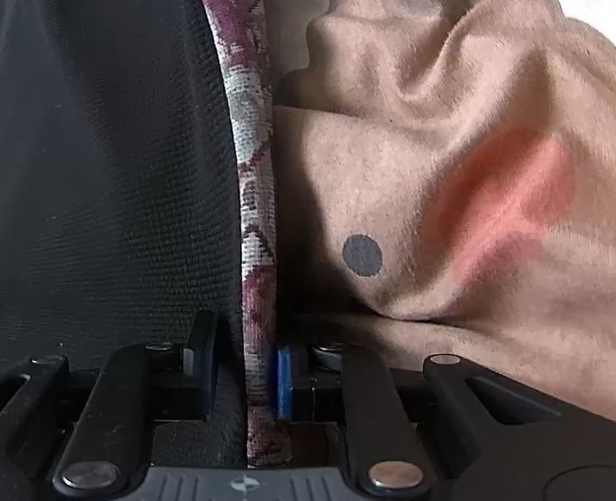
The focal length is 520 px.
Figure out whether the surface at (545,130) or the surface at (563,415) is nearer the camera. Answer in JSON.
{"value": "surface at (563,415)"}
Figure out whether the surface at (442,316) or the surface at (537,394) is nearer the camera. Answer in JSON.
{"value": "surface at (537,394)"}
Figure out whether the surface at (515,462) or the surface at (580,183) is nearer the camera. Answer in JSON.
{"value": "surface at (515,462)"}
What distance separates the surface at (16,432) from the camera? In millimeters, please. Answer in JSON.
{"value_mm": 59}
